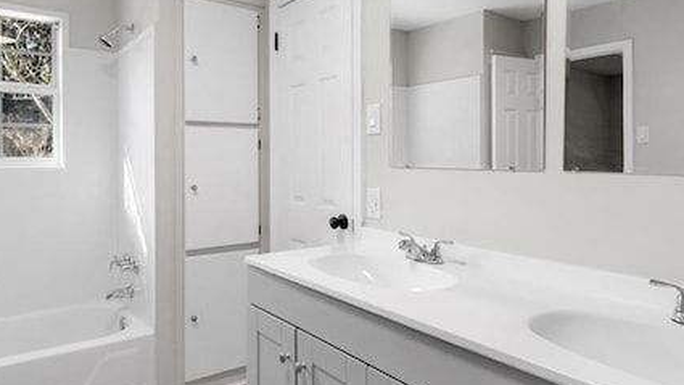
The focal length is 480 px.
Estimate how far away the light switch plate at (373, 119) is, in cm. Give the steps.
Edges: (373, 103), (373, 135)
Real size ~ 13.9 cm
Size in pixels = 135 - 103 = 32 px
Depth = focal length * real size / size in pixels = 480 * 13.9 / 32 = 208.5 cm
